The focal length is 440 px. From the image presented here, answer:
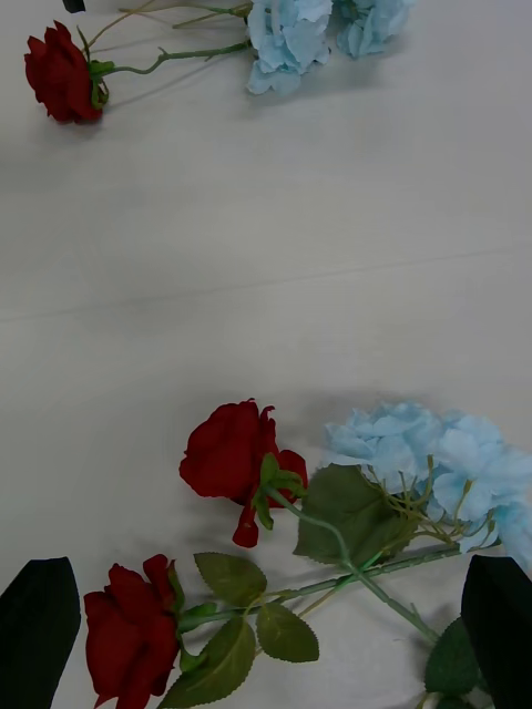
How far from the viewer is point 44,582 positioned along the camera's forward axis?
0.090m

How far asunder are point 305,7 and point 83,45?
0.959 ft

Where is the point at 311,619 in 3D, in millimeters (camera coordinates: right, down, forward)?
(39, 197, 323)

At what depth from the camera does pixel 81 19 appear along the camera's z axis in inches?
22.30

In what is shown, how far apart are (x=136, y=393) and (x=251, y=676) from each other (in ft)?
0.778

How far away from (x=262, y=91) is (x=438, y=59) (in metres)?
0.212

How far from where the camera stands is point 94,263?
43.8 cm

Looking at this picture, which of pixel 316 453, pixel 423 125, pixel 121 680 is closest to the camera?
pixel 121 680

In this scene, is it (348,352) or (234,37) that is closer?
(348,352)

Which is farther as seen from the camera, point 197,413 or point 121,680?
point 197,413

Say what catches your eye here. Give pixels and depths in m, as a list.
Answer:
- roses [232,449]: 0.304 m

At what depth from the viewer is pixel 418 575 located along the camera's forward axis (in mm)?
328

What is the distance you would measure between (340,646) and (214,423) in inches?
7.39

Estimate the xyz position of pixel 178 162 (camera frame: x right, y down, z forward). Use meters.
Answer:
(-0.089, -0.213, 0.475)

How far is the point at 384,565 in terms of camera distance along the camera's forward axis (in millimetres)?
331

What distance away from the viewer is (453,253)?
419mm

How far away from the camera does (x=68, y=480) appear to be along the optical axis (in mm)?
367

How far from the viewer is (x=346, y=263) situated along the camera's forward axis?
42.2 centimetres
